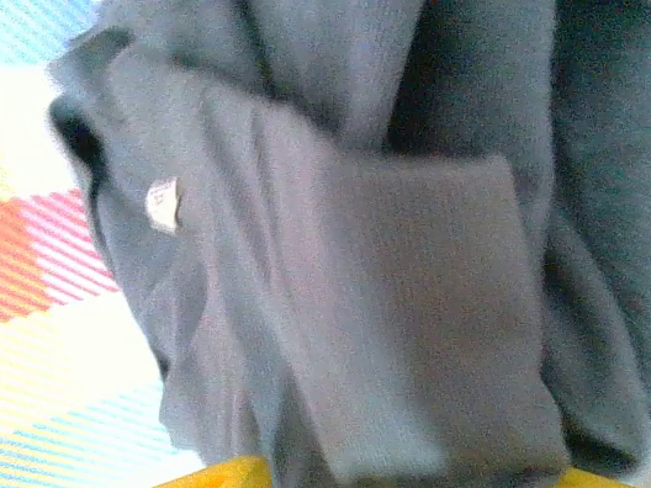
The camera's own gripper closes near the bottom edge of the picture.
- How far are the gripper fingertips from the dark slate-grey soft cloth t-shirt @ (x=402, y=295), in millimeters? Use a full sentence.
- Right now, the dark slate-grey soft cloth t-shirt @ (x=402, y=295) is 44 millimeters from the gripper tips.
